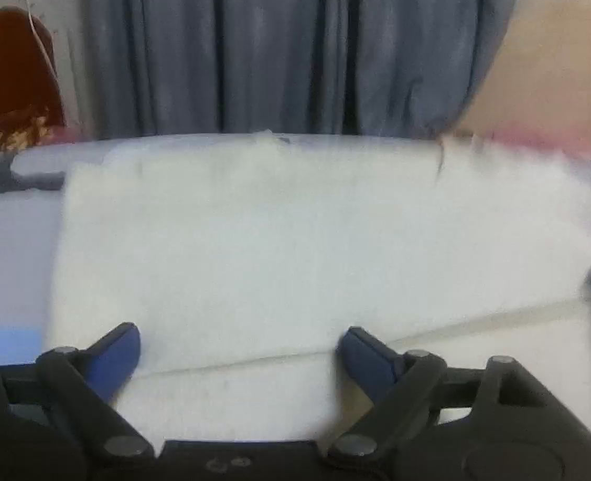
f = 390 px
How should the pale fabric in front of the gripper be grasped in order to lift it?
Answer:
Pinch an edge gently.
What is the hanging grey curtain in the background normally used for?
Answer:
Blocking light and providing privacy.
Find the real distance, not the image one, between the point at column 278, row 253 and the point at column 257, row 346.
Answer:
Approximately 2.1 inches.
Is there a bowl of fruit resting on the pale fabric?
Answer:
No, there is not.
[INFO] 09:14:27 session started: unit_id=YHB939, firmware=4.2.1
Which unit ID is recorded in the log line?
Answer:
The recorded unit ID is YHB939.
